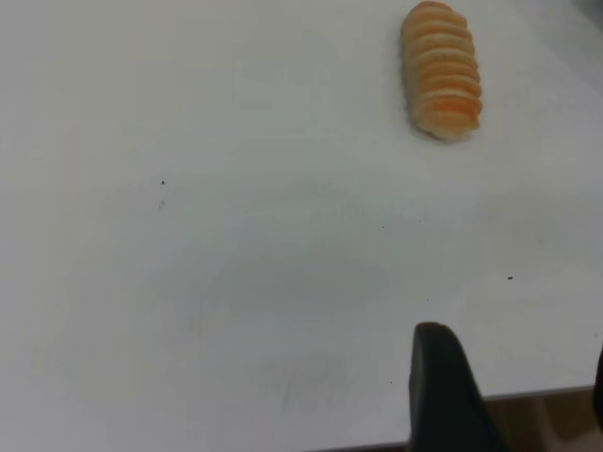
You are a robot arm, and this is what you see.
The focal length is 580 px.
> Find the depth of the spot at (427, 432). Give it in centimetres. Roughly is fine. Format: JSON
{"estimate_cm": 9}
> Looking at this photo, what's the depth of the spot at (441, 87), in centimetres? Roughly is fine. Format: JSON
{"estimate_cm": 49}
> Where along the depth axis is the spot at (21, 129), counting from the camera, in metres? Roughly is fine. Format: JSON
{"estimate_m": 0.52}
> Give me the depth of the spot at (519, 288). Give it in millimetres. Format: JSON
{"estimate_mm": 457}
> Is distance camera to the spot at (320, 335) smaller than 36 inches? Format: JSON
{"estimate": true}
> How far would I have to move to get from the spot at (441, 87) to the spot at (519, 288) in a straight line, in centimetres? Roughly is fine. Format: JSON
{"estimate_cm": 18}
